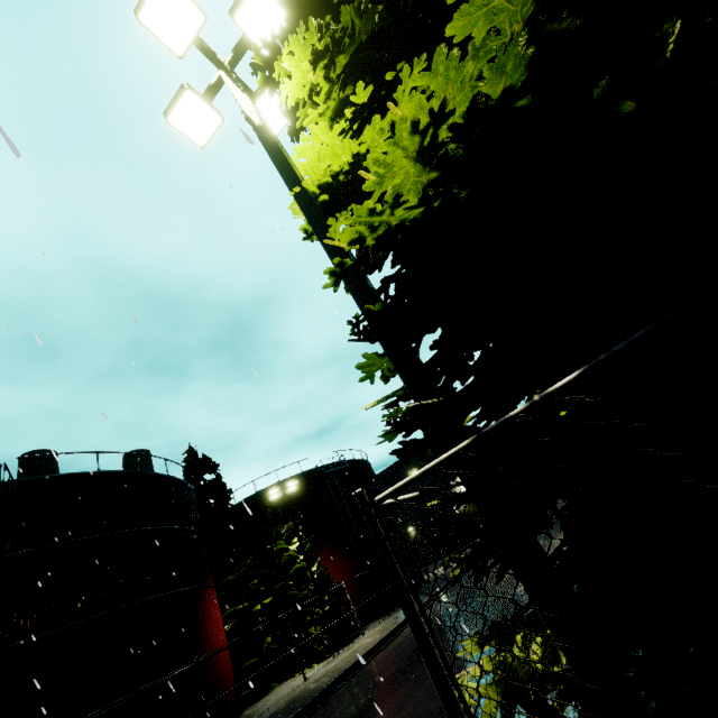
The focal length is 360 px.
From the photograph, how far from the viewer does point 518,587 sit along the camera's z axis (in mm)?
14352

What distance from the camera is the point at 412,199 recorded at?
2848 mm

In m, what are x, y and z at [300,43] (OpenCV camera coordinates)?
(-0.78, -4.20, 4.77)

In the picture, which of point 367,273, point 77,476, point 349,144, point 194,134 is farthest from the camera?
point 77,476

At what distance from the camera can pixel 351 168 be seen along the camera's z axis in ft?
12.8

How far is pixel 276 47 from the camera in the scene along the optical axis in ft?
17.6

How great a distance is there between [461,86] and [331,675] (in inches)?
863

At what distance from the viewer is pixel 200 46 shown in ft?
17.4

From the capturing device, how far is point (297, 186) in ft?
12.6

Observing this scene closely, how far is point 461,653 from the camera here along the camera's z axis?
10.2ft

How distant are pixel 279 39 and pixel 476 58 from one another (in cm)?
442

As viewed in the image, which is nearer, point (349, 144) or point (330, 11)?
point (349, 144)

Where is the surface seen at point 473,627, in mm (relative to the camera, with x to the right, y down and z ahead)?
(3926, 9174, 12258)

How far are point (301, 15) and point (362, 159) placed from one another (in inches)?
107

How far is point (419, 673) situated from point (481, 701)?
437 cm

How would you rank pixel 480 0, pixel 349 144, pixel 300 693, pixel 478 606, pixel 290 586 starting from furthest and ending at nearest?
1. pixel 290 586
2. pixel 300 693
3. pixel 478 606
4. pixel 349 144
5. pixel 480 0

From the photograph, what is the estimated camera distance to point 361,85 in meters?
4.08

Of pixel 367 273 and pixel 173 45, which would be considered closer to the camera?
pixel 367 273

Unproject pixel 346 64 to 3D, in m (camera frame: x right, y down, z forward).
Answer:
(-0.18, -4.16, 5.07)

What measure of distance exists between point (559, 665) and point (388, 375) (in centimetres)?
245

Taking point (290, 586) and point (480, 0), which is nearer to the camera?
point (480, 0)

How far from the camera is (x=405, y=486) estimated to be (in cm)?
178

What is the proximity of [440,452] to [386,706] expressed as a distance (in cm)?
5154
